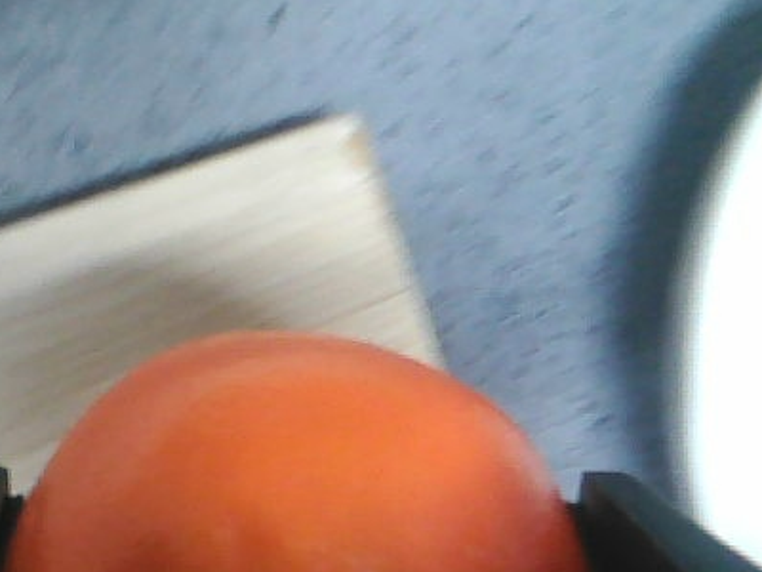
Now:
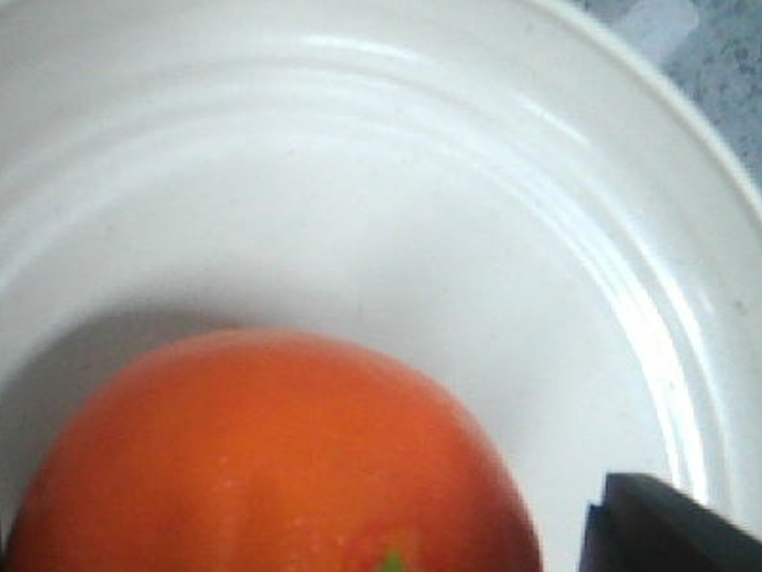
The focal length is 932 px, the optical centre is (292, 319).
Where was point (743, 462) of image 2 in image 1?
out of view
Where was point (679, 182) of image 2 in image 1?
out of view
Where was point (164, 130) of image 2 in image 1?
out of view
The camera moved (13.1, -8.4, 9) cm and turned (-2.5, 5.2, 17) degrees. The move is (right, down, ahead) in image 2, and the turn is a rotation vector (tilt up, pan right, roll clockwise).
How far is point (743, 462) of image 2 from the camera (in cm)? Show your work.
Match in image 1: out of view, so can't triangulate
Estimated depth ≈ 18.1 cm
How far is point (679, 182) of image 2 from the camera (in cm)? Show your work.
Match in image 1: out of view, so can't triangulate
Estimated depth ≈ 17.2 cm
